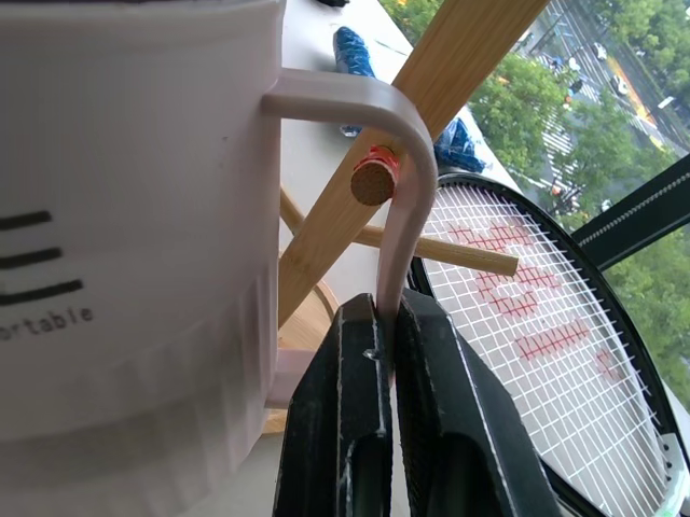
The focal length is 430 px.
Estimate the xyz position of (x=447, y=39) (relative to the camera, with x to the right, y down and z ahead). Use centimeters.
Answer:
(2.8, -5.6, 10.8)

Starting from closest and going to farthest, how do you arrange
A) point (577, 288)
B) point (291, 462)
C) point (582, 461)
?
point (291, 462), point (582, 461), point (577, 288)

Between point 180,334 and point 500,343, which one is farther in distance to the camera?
point 500,343

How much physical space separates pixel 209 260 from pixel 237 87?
28 mm

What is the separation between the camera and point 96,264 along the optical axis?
0.061 meters

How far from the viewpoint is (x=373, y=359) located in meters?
0.070

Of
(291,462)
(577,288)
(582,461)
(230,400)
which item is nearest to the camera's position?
(291,462)

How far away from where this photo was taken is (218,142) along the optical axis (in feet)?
0.214

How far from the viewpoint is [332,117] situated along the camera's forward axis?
69 mm

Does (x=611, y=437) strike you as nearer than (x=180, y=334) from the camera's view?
No

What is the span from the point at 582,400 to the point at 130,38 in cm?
34.0

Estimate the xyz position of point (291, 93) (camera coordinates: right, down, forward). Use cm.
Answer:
(-0.8, -2.7, 6.8)

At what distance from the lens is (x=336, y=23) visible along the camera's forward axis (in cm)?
52.2

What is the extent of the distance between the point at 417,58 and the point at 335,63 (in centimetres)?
35.7

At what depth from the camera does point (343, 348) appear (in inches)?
2.84

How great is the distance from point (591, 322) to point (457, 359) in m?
0.341

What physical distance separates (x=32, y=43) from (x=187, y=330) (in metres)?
0.048

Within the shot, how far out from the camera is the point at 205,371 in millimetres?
85

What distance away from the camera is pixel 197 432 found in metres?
0.095

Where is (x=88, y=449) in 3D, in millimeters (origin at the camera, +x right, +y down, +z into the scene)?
(-47, 36, 79)

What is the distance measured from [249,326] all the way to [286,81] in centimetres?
5.0

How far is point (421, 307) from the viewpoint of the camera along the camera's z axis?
82mm
